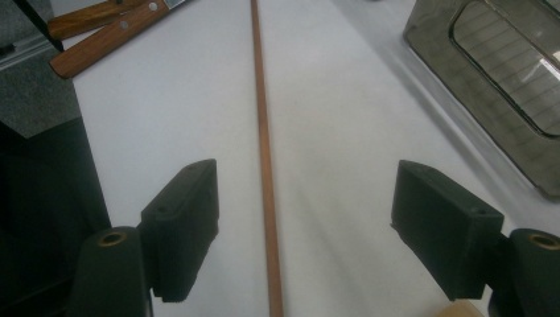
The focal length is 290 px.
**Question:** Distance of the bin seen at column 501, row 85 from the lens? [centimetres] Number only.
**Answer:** 15.8

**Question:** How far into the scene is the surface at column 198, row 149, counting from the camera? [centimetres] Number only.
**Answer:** 19.5

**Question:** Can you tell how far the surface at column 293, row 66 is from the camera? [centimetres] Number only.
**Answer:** 21.2

